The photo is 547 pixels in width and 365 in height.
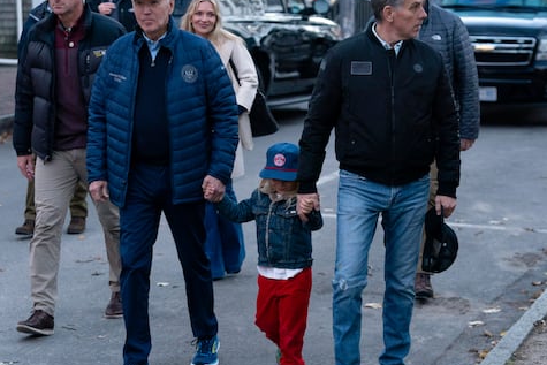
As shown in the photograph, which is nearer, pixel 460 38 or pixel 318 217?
pixel 318 217

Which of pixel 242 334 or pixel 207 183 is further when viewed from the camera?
pixel 242 334

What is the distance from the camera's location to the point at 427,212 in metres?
7.96

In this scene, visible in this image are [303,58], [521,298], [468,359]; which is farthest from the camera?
[303,58]

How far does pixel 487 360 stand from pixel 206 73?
6.48 ft

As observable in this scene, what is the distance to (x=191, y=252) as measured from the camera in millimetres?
8147

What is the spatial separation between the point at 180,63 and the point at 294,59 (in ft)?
42.2

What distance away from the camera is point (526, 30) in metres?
20.6

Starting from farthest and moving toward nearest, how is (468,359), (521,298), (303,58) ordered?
(303,58) > (521,298) > (468,359)

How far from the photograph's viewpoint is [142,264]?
26.2 ft

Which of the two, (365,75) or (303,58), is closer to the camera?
(365,75)

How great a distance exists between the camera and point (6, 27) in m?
30.1

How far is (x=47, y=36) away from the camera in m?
9.11

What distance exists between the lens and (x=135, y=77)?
25.6 ft

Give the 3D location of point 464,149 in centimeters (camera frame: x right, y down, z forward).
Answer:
(109, -19, 980)

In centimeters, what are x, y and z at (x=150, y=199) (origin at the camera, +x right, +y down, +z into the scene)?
(-57, 8, 796)

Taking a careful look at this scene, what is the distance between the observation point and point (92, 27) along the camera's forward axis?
9202 millimetres

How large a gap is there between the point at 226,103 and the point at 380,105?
3.29ft

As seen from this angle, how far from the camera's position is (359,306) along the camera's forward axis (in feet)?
25.0

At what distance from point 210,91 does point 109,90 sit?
46 cm

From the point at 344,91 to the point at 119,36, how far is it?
2.23 meters

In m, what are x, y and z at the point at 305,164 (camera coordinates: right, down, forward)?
(0.14, -0.08, 7.43)

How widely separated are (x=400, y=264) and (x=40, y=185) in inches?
93.3
